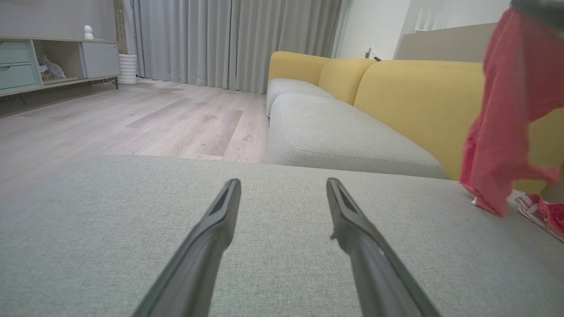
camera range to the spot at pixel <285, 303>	0.177 m.
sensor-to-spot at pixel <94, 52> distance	1.935 m.
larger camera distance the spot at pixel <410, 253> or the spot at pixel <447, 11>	The spot at pixel <447, 11>.
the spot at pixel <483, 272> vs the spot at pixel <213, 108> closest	The spot at pixel <483, 272>.
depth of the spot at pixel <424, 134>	0.862 m.
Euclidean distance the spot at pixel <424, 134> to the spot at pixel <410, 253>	0.793 m.
